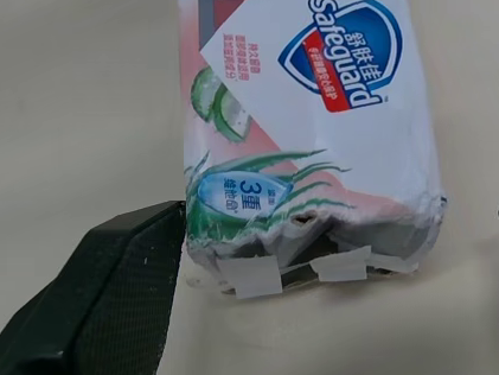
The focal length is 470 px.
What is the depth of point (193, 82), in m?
0.102
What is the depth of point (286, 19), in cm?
11.0
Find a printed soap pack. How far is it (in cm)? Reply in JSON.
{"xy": [308, 146], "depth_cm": 9.3}
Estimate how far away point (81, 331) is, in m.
0.058
